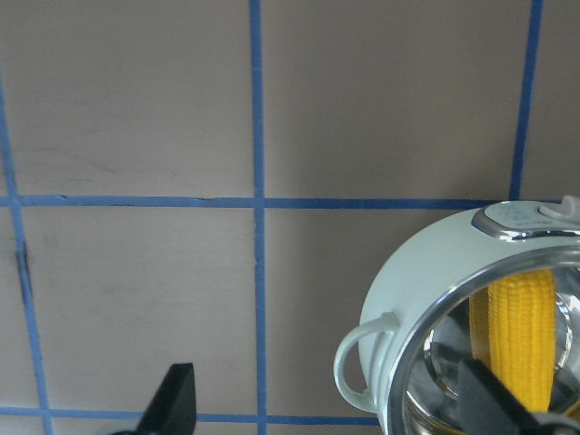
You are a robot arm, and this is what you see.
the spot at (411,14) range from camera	36 cm
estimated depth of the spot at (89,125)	39 cm
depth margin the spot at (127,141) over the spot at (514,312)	7 cm
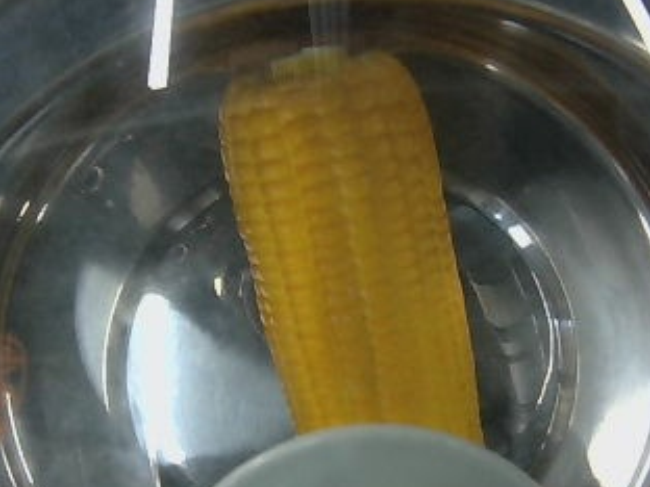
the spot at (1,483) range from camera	24 cm
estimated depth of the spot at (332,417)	22 cm
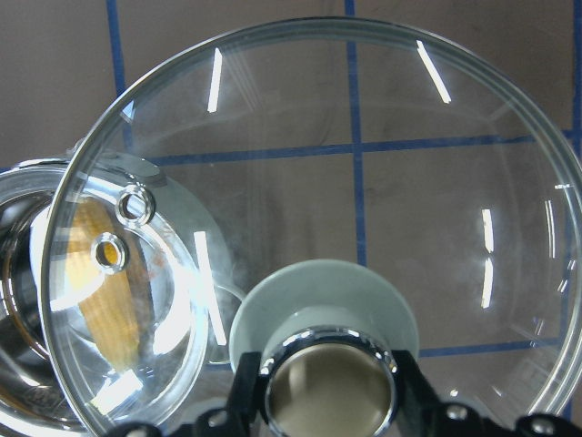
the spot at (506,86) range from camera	17 cm
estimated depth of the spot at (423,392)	12 cm
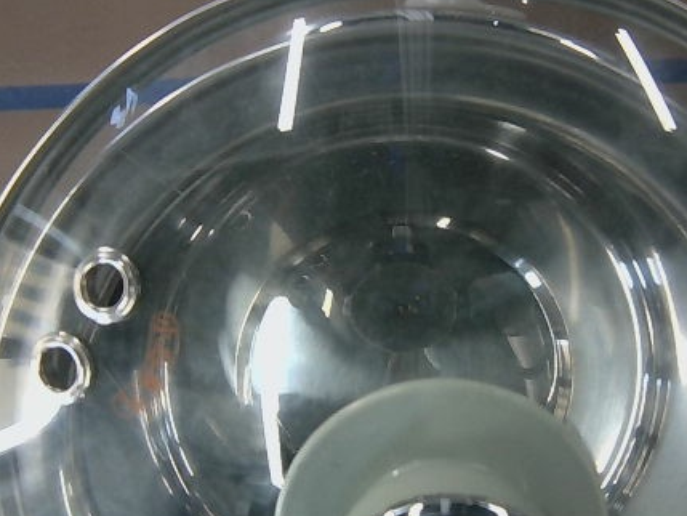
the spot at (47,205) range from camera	19 cm
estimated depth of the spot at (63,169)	19 cm
